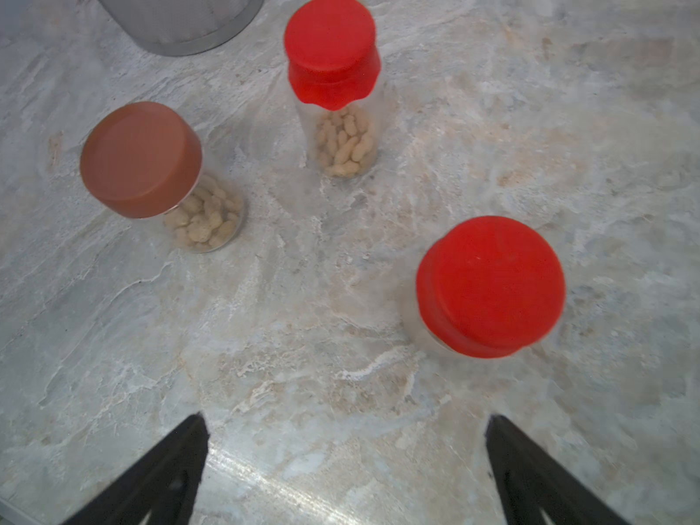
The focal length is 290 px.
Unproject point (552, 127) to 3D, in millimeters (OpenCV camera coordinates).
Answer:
(218, -136, 316)

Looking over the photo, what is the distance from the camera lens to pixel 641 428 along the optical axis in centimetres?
23.4

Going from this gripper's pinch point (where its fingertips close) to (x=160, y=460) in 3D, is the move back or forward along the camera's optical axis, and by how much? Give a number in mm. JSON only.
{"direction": "back", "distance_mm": 21}

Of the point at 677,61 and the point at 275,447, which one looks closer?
the point at 275,447

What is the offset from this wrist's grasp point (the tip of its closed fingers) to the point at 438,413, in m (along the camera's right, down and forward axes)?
(0.074, 0.069, 0.154)

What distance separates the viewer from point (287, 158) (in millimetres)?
334

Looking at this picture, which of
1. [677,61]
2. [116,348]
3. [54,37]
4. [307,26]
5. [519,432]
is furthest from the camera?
[54,37]

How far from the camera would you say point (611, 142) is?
305mm

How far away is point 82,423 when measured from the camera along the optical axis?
0.894 feet

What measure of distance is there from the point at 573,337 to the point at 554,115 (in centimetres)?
22.1

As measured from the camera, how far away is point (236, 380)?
27.1 cm

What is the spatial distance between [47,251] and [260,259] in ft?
0.81

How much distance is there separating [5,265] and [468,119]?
0.54 metres

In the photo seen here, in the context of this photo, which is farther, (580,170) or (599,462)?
(580,170)

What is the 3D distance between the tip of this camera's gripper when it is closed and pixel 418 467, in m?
0.19

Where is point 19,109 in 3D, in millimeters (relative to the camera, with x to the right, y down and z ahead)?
(-442, -192, 393)

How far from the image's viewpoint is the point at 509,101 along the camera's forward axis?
1.080ft

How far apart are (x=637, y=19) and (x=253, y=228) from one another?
501mm

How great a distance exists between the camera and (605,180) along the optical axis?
0.29m

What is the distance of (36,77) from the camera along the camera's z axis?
0.41 metres

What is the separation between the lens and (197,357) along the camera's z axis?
28.1cm

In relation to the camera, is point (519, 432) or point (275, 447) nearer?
point (519, 432)

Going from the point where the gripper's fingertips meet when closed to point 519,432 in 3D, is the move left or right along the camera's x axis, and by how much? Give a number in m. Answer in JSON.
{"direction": "right", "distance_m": 0.046}

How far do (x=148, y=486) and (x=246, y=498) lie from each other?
0.23m

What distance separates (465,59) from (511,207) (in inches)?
7.27

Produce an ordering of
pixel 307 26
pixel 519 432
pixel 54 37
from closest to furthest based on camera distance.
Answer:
pixel 519 432, pixel 307 26, pixel 54 37

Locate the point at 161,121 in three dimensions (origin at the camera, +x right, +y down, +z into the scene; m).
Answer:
(-0.143, -0.100, 0.223)
